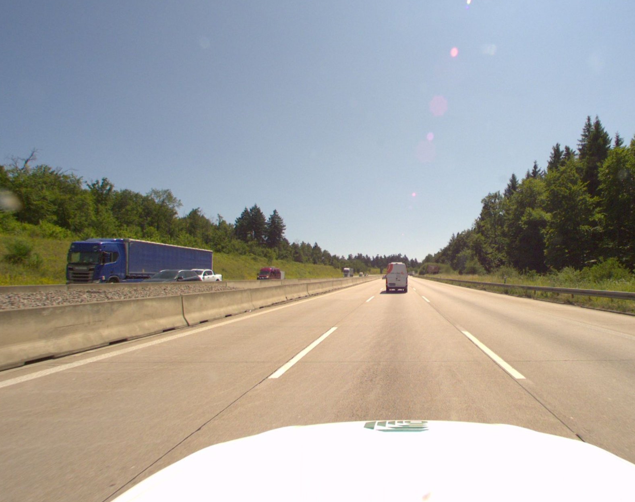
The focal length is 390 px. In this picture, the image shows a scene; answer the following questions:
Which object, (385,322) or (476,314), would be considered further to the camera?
(476,314)

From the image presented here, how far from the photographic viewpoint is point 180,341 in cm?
1008

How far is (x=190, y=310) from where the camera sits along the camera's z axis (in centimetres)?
1389

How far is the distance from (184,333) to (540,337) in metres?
9.28

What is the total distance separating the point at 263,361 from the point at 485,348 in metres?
4.39

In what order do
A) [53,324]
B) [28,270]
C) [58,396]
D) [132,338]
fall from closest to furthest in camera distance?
[58,396]
[53,324]
[132,338]
[28,270]

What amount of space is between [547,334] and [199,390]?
8.12 metres

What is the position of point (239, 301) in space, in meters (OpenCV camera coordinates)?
(-3.18, 2.23, 17.80)

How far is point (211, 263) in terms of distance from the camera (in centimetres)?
4592

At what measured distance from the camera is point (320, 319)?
14.1m

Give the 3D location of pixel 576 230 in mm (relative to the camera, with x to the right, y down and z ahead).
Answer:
(33784, -2741, 45760)

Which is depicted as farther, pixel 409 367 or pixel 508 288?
pixel 508 288

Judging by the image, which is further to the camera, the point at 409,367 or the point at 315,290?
the point at 315,290

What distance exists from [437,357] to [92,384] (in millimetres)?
5354

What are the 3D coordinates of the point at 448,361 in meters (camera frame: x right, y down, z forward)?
(2.33, 1.92, 6.50)

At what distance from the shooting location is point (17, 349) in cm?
817

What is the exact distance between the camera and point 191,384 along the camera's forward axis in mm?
5893

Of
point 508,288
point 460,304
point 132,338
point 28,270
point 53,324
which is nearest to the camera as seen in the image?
point 53,324

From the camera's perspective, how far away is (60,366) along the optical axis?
7680 millimetres

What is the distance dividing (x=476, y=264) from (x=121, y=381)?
7281 centimetres

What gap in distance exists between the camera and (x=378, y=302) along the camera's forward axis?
22419 mm

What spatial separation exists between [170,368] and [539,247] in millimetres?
64153

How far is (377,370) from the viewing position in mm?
6169
